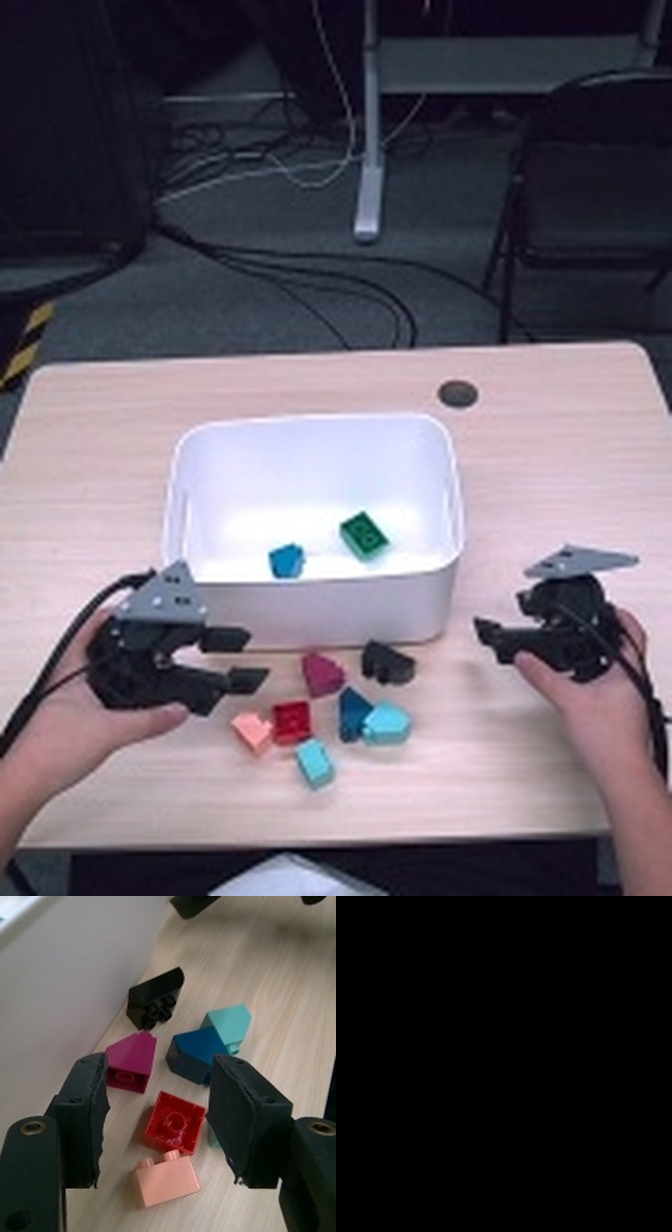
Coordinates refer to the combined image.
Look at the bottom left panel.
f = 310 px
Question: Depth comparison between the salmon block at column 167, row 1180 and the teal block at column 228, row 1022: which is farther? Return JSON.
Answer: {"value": "teal block"}

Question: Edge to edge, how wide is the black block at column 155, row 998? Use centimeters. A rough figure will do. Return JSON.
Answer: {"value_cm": 5}

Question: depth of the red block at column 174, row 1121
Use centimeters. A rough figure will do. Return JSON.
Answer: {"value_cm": 20}

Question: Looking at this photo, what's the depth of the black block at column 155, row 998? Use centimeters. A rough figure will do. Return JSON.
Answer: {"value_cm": 22}

